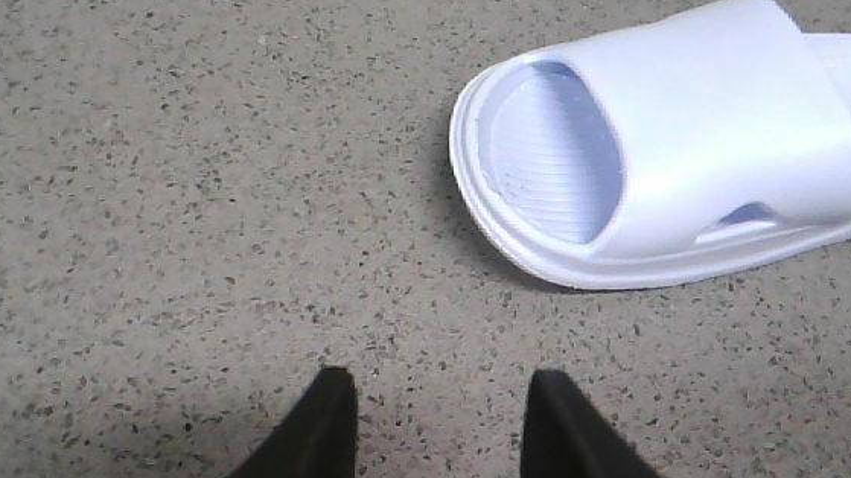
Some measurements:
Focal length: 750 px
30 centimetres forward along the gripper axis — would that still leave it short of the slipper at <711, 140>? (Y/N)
N
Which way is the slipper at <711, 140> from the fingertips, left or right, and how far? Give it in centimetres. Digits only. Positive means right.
8.7
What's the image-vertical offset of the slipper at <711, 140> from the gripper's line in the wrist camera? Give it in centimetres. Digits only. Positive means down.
-0.8
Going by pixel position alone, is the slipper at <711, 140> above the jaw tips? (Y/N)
Y
